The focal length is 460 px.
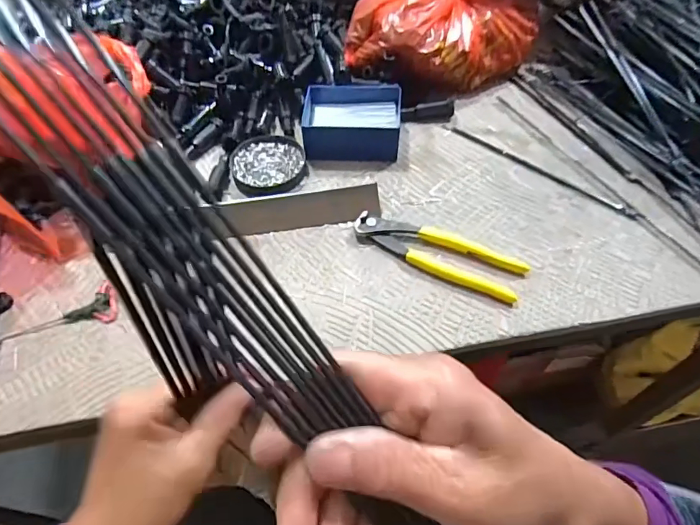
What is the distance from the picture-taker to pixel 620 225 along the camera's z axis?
1.590ft

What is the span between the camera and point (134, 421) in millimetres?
224

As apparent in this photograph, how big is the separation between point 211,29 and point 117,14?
0.698 ft

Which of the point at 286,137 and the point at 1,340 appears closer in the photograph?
the point at 1,340

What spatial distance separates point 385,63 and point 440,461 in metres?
0.518

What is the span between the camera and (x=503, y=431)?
16.0 centimetres

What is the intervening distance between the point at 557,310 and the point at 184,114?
1.566 feet

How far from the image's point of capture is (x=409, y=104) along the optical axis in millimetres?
598

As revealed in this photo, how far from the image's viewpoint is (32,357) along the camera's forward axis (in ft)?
1.320

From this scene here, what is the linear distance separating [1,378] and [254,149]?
0.345 meters

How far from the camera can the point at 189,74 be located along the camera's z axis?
608 millimetres

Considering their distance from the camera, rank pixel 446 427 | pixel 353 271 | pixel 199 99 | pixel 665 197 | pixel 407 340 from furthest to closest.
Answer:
pixel 199 99
pixel 665 197
pixel 353 271
pixel 407 340
pixel 446 427

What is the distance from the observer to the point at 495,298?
0.432 metres

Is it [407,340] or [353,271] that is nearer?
[407,340]

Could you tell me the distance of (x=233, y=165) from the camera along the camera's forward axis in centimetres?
53.4

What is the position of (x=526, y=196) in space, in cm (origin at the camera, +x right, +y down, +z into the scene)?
(19.0, -7.0, 51.2)

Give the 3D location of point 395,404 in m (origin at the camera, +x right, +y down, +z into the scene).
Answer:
(0.015, 0.049, 0.158)

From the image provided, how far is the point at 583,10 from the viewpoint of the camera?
0.582 meters

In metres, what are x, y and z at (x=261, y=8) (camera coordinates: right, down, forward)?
(-0.126, -0.361, 0.673)

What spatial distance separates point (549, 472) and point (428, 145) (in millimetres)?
453

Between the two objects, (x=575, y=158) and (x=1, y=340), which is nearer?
(x=1, y=340)

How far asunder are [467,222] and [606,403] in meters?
0.769

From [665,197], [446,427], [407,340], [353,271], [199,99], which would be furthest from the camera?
[199,99]
